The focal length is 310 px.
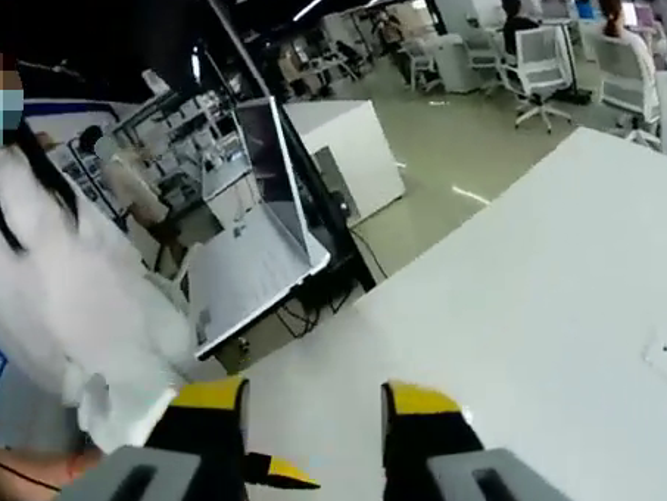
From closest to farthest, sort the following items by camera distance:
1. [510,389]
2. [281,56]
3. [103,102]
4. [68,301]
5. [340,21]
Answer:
[510,389]
[68,301]
[103,102]
[340,21]
[281,56]

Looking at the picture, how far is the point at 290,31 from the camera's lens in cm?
425.3

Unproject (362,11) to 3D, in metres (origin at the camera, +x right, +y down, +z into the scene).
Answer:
(0.588, -4.076, 4.118)

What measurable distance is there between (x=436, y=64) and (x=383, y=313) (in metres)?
3.996

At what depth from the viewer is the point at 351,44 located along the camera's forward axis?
4.578m

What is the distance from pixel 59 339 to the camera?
410 millimetres

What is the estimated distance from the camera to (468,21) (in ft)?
11.253

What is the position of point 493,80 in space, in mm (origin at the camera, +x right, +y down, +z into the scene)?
(1948, -1999, 2922)

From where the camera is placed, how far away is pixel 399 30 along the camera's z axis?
4.118m

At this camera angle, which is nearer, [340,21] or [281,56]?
[340,21]

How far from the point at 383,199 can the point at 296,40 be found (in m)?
4.006

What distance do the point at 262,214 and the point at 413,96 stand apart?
4177 millimetres

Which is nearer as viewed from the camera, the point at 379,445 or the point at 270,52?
the point at 379,445

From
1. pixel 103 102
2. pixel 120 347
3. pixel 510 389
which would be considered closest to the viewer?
pixel 510 389

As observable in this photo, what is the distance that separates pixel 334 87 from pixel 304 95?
0.571 m

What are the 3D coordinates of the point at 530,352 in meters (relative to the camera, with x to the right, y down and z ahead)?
(0.279, 0.142, 0.354)

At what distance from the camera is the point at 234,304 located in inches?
19.08

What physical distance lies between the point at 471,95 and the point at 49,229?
407.4 cm

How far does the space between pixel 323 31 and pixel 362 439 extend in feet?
18.456

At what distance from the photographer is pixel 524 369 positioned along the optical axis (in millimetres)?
342

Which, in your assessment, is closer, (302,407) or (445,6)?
(302,407)

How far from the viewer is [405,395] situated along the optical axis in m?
0.097

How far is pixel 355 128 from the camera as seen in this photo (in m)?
1.815
